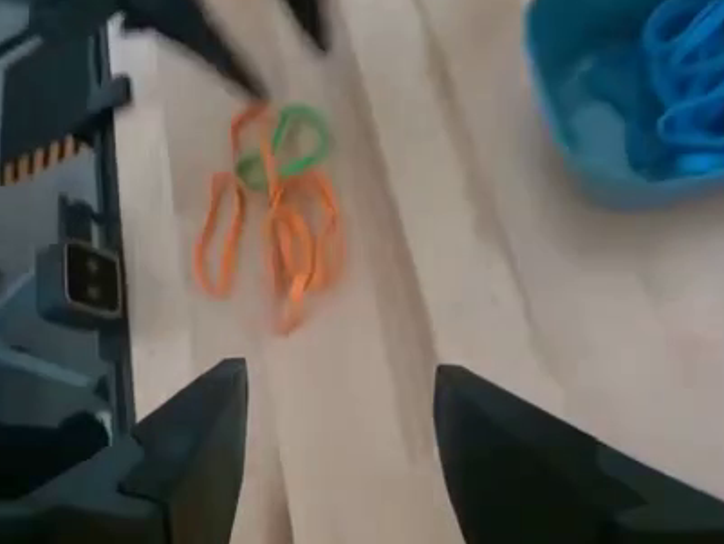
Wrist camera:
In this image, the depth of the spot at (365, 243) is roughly thirty-two centimetres.
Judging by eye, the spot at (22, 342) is one hundred forty-three centimetres from the camera.
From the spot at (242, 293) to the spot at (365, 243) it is eight centimetres.
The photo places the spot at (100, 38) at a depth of forty-five centimetres.
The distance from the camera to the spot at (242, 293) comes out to thirty-four centimetres.
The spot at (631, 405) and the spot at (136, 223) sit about thirty-one centimetres from each other.
